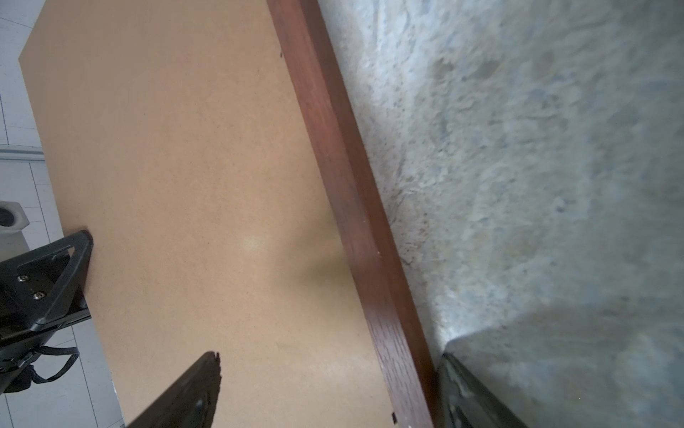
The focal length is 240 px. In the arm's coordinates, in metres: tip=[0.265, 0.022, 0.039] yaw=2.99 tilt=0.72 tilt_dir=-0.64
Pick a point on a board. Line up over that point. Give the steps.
Board: at (177, 167)
Spot straight below the gripper: (365, 331)
Offset right in the image ≈ -0.132 m
Offset up in the image ≈ 0.079 m
Image right, in the arm's axes = (cos(yaw), sin(yaw)) = (cos(2.99), sin(2.99)) = (-0.989, 0.151)
Image up, in the arm's axes = (-sin(yaw), cos(yaw)) = (-0.151, -0.989)
Move = offset right · image right + offset up · image up = -0.132 · (-0.989, 0.151) + 0.079 · (-0.151, -0.989) = (0.119, -0.098) m
New position = tip + move = (0.265, 0.022) + (0.119, -0.098) = (0.384, -0.076) m
Distance to move = √(0.119² + (-0.098)²) = 0.154 m
Lined up before moving (within 0.02 m)? 0.154 ≥ 0.02, so no
